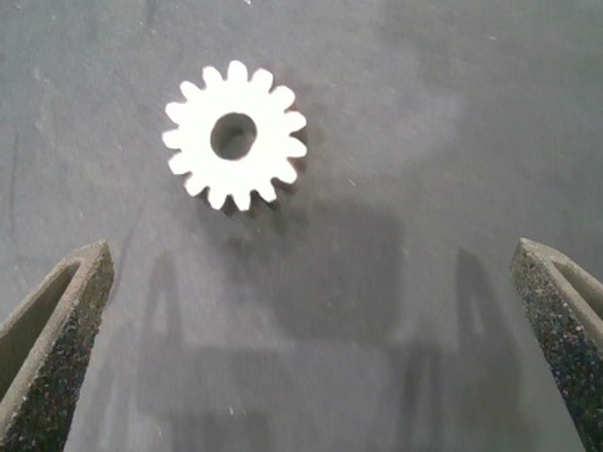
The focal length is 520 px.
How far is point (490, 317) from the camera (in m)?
0.172
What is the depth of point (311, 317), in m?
0.178
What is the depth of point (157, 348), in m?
0.185
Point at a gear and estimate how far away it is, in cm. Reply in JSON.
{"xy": [233, 141], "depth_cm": 16.1}
